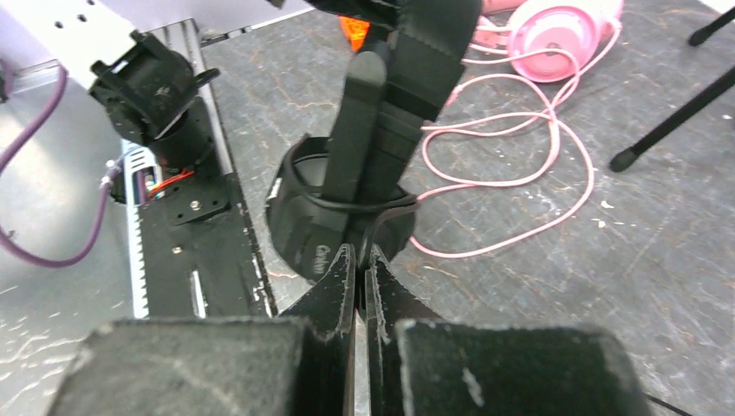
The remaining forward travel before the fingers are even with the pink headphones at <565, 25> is thirty-four centimetres.
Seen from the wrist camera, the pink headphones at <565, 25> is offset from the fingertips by twenty-two centimetres to the right.
